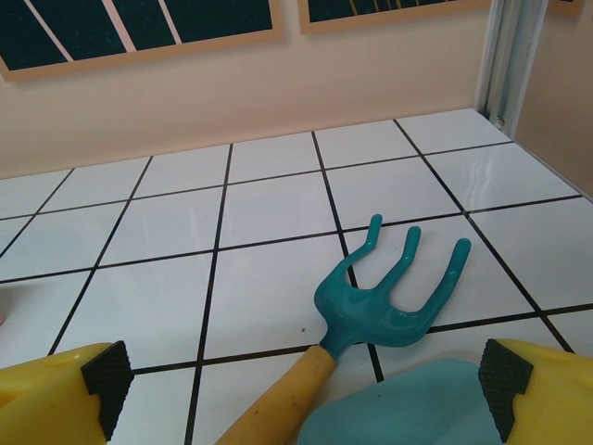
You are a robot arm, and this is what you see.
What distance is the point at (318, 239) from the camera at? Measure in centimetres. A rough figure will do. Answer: 29 centimetres.
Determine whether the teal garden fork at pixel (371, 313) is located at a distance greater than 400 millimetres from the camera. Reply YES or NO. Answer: NO.
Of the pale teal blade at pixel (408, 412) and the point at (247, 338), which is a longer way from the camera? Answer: The point at (247, 338).
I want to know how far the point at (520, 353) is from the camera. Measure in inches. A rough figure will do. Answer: 3 inches.
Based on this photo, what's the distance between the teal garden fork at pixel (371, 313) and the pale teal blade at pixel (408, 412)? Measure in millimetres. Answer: 61 millimetres.
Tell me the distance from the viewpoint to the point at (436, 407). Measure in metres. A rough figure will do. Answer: 0.16 metres.
